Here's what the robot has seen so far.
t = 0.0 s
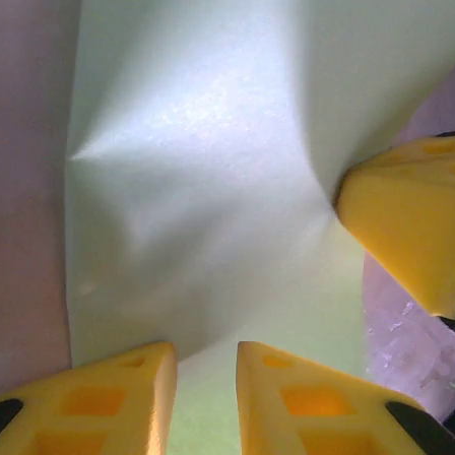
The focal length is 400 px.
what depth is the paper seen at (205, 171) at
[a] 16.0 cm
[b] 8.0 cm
[b] 8.0 cm
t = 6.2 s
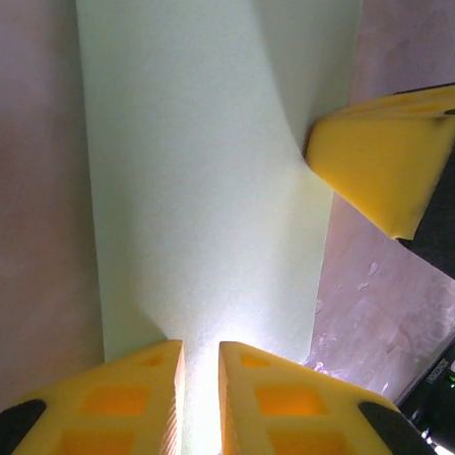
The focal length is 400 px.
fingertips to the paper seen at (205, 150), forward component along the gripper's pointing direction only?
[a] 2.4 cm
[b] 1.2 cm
[a] 2.4 cm
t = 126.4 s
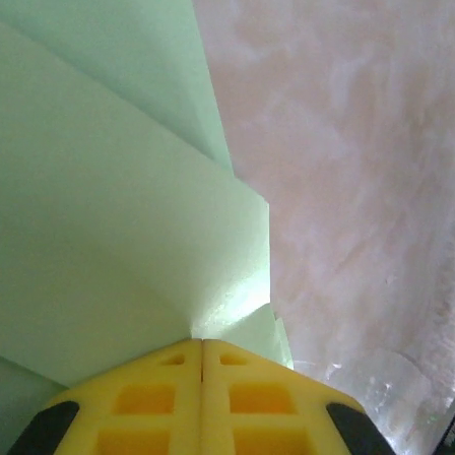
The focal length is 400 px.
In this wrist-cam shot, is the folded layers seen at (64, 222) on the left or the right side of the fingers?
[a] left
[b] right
[a] left
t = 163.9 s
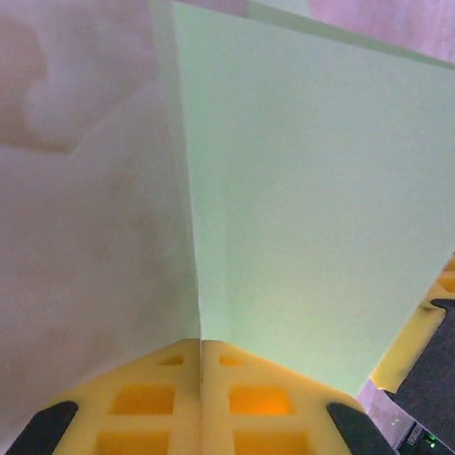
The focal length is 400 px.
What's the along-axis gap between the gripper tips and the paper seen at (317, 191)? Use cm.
1.2 cm
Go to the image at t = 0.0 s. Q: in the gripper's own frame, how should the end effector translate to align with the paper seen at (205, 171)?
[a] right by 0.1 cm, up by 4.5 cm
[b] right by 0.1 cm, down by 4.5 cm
[a] right by 0.1 cm, up by 4.5 cm
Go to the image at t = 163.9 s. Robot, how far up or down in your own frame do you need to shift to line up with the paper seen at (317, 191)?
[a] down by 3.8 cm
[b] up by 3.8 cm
[b] up by 3.8 cm
